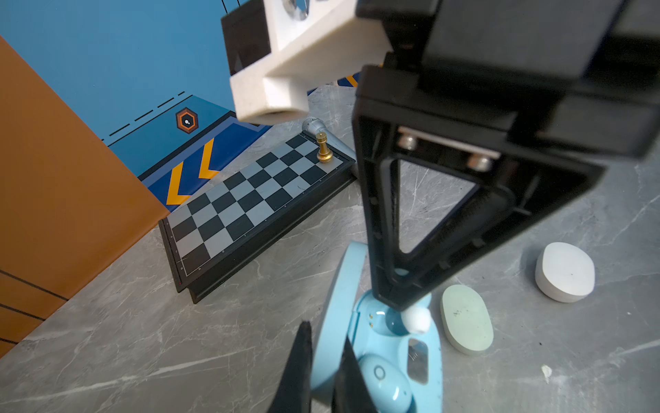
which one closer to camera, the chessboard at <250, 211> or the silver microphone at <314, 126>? the chessboard
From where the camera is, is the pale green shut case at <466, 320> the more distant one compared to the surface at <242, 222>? no
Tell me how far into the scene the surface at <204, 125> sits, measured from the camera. around 0.503 metres
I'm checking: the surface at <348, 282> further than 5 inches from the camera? no
